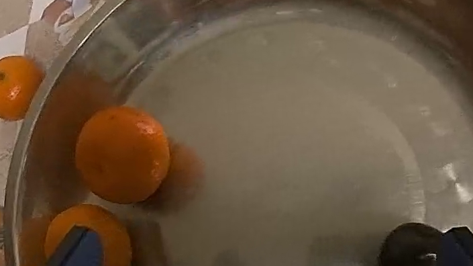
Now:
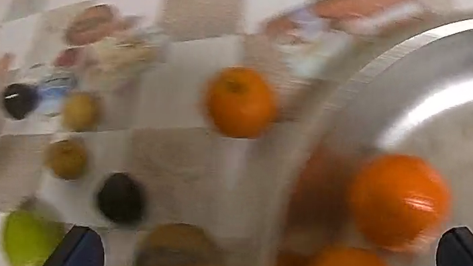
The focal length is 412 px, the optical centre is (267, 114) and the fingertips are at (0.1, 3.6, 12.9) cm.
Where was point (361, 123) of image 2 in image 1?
[102, 83]
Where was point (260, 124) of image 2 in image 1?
[24, 104]
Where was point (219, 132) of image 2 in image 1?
[2, 118]
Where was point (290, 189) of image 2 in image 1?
[25, 160]
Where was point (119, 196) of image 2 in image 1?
out of view
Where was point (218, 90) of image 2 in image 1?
out of view
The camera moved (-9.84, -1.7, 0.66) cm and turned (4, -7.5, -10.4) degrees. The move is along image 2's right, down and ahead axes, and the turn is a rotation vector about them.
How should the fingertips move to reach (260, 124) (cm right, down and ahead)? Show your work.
Same point in image 1: (24, 104)
Lens distortion: too large to triangulate
Depth by eye ≈ 20.2 cm
Right of the camera = (x − centre x) × depth ÷ focal length = (260 − 267) × 20.2 ÷ 412 = -0.3 cm
Down from the camera = (y − centre y) × depth ÷ focal length = (124 − 114) × 20.2 ÷ 412 = 0.5 cm
Offset = (right, down, depth) − fingertips = (-0.3, 0.5, 20.2) − (0.1, 3.6, 12.9) = (-0.4, -3.1, 7.3) cm
If I closed now, would that point be between the fingertips? no
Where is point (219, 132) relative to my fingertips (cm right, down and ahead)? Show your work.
Same point in image 1: (2, 118)
Lens distortion: too large to triangulate
Depth by eye ≈ 21.1 cm
Right of the camera = (x − centre x) × depth ÷ focal length = (219 − 267) × 21.1 ÷ 412 = -2.5 cm
Down from the camera = (y − centre y) × depth ÷ focal length = (132 − 114) × 21.1 ÷ 412 = 0.9 cm
Offset = (right, down, depth) − fingertips = (-2.5, 0.9, 21.1) − (0.1, 3.6, 12.9) = (-2.6, -2.7, 8.2) cm
If I closed now, would that point be between the fingertips? no
